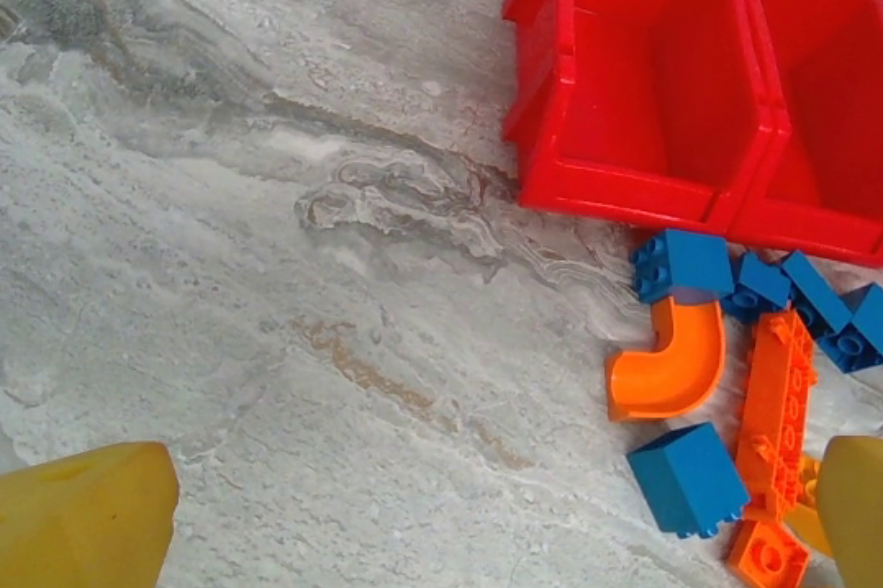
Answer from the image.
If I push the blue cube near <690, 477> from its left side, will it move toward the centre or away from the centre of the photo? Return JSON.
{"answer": "away from the centre"}
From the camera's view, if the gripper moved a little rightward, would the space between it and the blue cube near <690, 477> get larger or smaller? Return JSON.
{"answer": "smaller"}
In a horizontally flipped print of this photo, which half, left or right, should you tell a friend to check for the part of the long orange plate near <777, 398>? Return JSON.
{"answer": "left"}
